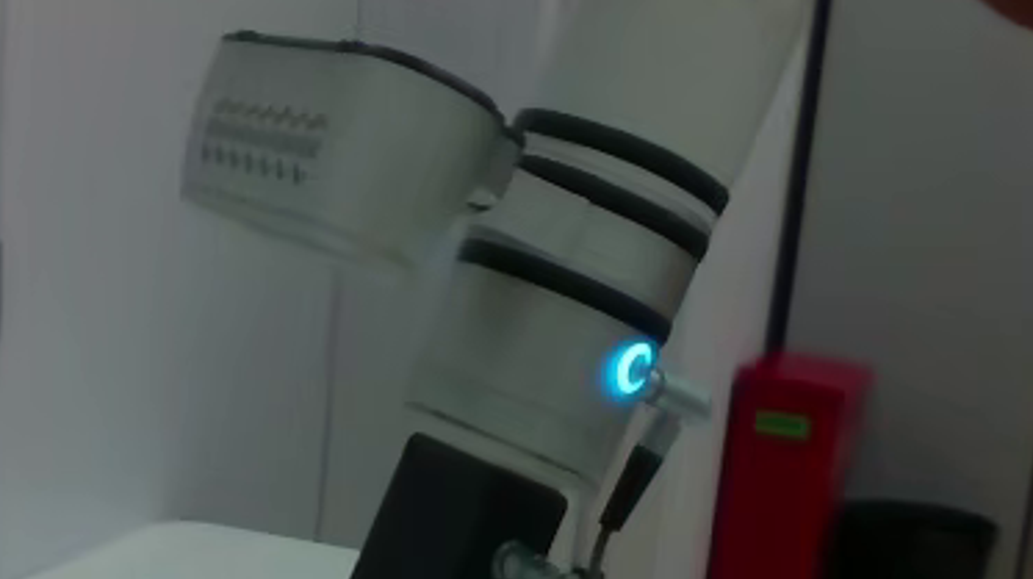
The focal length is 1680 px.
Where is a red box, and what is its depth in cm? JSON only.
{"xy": [796, 403], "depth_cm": 297.5}
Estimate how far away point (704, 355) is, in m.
2.690
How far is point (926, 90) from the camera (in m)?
3.085
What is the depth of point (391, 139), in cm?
36.5
